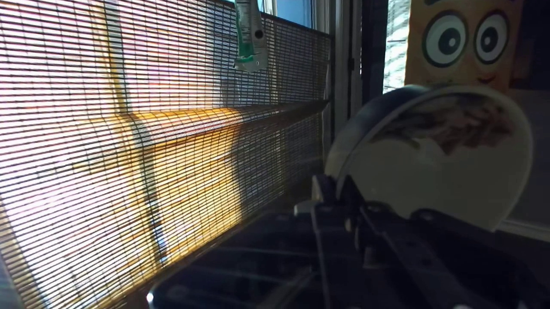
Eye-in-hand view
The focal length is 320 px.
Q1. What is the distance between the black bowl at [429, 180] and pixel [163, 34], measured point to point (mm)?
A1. 1322

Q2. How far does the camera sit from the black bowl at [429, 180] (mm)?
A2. 209

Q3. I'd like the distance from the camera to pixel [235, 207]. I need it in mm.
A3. 1677

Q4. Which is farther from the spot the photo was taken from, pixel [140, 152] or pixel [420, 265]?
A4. pixel [140, 152]

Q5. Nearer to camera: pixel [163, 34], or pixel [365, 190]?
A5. pixel [365, 190]

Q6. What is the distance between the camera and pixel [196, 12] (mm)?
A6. 1378

